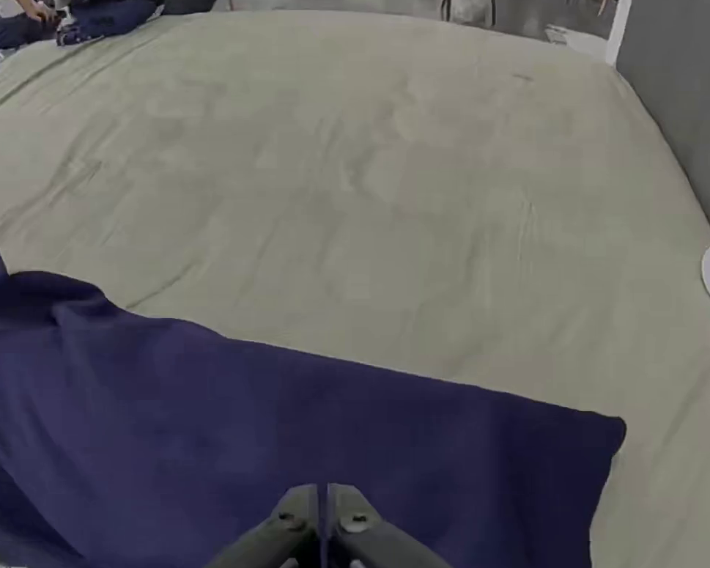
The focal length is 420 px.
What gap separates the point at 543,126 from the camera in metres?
0.542

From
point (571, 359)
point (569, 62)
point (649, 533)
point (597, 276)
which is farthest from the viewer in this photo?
point (569, 62)

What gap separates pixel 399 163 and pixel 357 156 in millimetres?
48

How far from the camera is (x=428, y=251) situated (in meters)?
0.373

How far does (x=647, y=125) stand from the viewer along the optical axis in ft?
1.968

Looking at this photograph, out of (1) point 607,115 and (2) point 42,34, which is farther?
(2) point 42,34

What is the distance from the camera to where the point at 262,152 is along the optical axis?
0.469 meters

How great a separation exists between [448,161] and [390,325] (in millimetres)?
241

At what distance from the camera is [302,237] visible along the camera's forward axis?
381 mm

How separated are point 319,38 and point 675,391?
823 mm

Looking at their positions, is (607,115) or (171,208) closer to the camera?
(171,208)

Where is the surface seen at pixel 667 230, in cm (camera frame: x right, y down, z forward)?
(37.9, -6.9, 41.5)

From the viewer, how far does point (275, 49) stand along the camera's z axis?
711 millimetres

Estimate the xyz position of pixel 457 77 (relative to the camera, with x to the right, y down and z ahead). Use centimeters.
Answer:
(17.4, -34.5, 63.4)

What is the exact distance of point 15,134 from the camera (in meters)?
0.556

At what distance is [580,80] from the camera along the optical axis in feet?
2.279

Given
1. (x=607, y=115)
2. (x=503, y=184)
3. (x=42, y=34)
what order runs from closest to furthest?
(x=503, y=184)
(x=607, y=115)
(x=42, y=34)

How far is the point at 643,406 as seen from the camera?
27.6 centimetres

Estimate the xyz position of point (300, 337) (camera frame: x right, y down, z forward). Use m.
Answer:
(-0.041, 0.041, 0.314)

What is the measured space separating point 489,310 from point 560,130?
373mm

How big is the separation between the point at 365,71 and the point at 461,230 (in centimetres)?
39.2

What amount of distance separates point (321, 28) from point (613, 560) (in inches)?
38.41

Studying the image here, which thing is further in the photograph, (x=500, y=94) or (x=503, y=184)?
(x=500, y=94)
